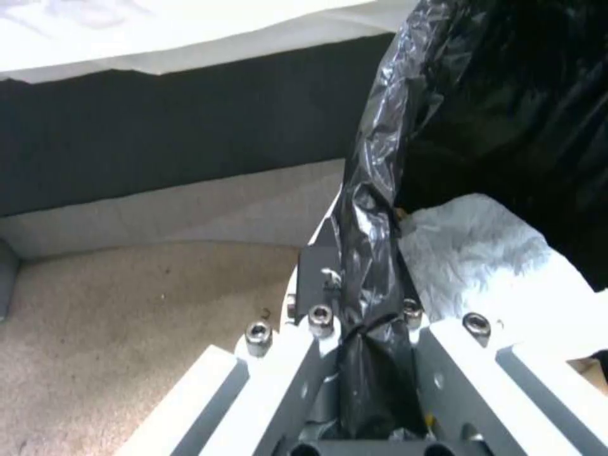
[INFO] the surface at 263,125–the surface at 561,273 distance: 30cm
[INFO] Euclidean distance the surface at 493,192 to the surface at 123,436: 51cm
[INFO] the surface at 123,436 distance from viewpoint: 44cm
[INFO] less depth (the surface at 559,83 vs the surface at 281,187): the surface at 559,83
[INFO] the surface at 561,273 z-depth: 18cm
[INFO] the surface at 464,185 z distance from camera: 21cm
